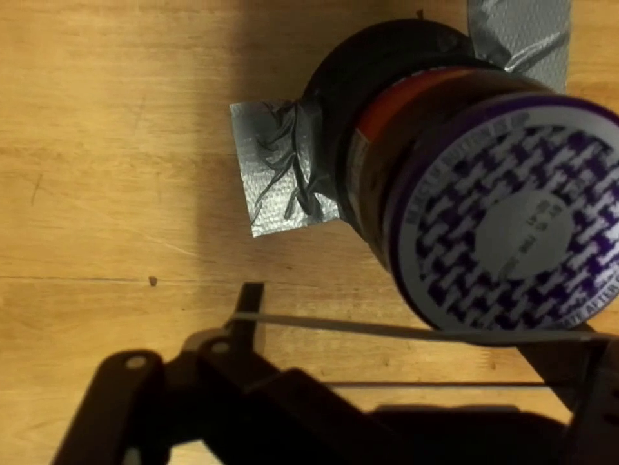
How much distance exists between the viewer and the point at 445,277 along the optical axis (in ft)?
0.40

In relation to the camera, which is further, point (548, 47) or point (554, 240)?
point (548, 47)

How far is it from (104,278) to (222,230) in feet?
0.24

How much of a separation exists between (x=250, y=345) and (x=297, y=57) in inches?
5.93

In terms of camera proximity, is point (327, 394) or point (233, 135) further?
point (233, 135)

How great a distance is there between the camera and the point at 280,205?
0.821ft

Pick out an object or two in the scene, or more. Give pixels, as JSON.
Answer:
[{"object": "rubber band", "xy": [352, 327]}]

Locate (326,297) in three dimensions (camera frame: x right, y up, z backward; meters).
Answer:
(0.010, -0.038, -0.277)

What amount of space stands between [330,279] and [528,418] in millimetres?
181

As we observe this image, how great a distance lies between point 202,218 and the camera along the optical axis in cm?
25.3

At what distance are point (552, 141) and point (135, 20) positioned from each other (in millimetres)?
187

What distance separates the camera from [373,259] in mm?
267

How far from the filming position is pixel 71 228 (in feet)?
0.83

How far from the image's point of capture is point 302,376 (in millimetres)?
96

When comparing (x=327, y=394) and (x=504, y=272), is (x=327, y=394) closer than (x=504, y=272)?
Yes

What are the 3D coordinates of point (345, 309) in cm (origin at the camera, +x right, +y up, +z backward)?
(2.1, -4.5, -28.0)

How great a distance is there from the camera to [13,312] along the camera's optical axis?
269 millimetres

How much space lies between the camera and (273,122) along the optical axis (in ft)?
0.76
